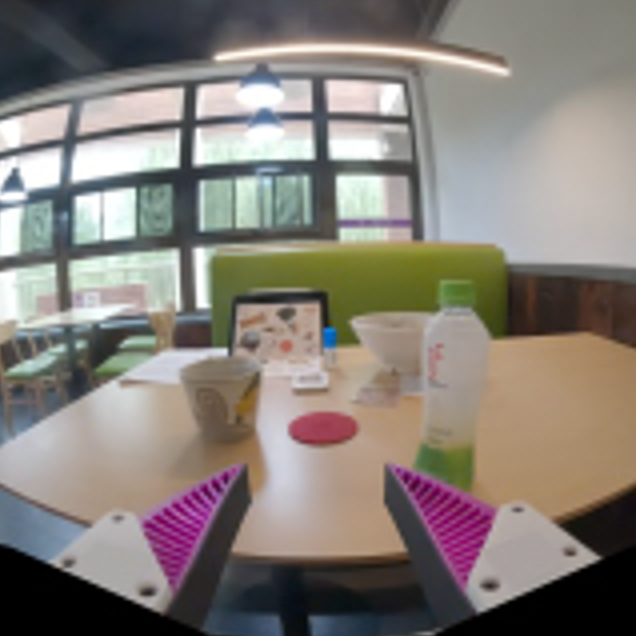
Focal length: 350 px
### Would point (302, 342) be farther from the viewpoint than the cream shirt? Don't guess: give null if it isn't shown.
null

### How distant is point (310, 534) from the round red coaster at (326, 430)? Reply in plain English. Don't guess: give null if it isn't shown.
Straight-line distance, the round red coaster at (326, 430) to point (310, 534): 19.0 centimeters.

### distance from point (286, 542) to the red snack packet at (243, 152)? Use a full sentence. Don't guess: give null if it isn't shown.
null

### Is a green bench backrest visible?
yes

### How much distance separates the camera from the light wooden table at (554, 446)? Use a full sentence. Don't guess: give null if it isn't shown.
Looking through the camera, the light wooden table at (554, 446) is about 31.0 centimeters away.

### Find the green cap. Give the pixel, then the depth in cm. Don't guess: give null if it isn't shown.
(458, 294), 26.6 centimeters

